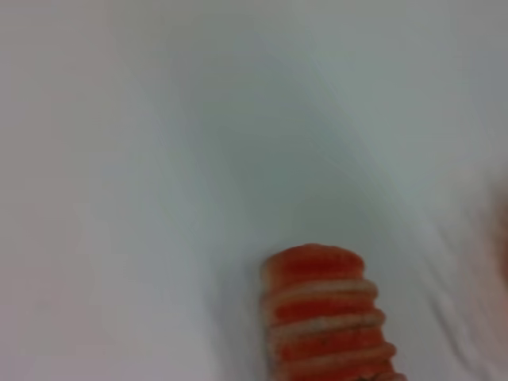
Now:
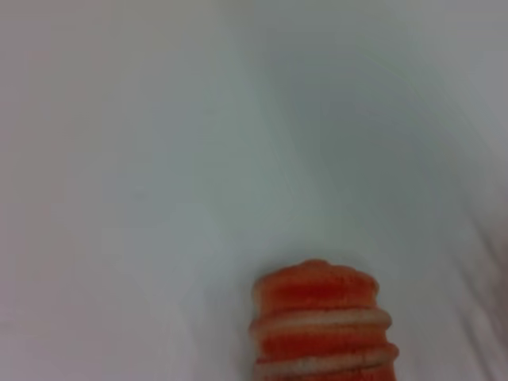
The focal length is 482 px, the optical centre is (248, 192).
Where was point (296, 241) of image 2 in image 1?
[290, 234]
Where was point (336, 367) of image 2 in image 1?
[342, 324]
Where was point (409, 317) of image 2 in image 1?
[386, 297]
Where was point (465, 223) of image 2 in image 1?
[424, 220]
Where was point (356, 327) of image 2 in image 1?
[354, 293]
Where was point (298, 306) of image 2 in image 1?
[306, 278]
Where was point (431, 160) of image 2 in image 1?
[393, 169]
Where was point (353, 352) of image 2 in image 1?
[353, 313]
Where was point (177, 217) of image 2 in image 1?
[189, 214]
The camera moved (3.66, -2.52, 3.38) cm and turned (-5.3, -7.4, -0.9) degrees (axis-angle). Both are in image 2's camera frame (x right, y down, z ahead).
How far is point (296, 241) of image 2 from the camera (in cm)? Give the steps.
Match in image 1: (290, 234)
Lens distortion: small
With the camera's turn undone = (290, 234) rotated by (5.3, 7.4, 0.9) degrees = (353, 191)
Shift in x = 353 - 296 = 57 px
Pixels from centre = 353 - 248 = 105 px
Depth = (focal length × move right - pixels from centre × move ahead) / shift = (482 × 3.66 - 105 × 3.38) / 57 = (1764.12 - 354.9) / 57 = 1409.22 / 57 = 24.7 cm
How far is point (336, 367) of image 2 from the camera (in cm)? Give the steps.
Match in image 1: (342, 324)
Lens distortion: small
With the camera's turn undone = (342, 324) rotated by (5.3, 7.4, 0.9) degrees = (404, 283)
Shift in y = 283 - 367 = -84 px
Pixels from centre = 283 - 192 = 91 px
Depth = (focal length × move down - pixels from centre × move ahead) / shift = (482 × (-2.52) - 91 × 3.38) / (-84) = (-1214.64 - 307.58) / (-84) = -1522.22 / (-84) = 18.1 cm
